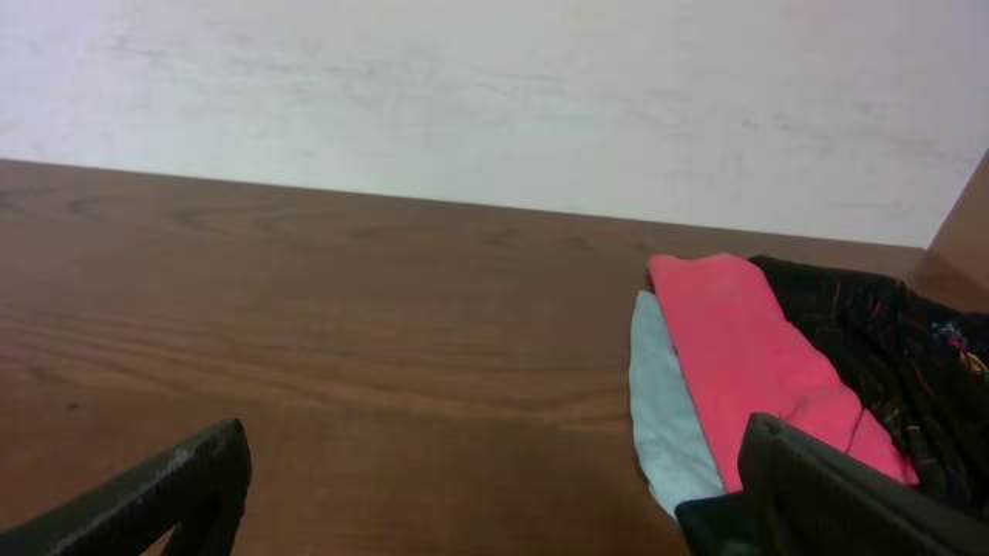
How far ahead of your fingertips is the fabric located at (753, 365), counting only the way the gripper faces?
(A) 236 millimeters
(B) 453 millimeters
A
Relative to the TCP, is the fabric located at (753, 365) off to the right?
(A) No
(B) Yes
B
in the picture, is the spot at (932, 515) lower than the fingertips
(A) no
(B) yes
B
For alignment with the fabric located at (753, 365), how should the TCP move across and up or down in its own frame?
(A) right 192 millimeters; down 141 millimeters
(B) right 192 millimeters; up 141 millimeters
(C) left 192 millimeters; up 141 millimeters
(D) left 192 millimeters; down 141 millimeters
A
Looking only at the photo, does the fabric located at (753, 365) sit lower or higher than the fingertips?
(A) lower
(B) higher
B
